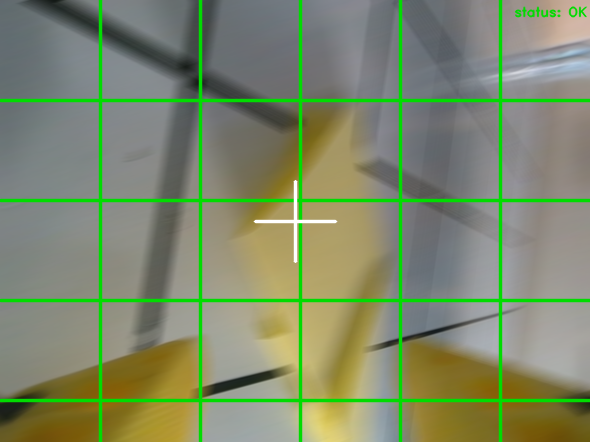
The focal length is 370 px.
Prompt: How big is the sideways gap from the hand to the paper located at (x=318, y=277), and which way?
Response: Right: 8 mm

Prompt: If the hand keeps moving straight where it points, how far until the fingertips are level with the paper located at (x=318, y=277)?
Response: Around 53 mm

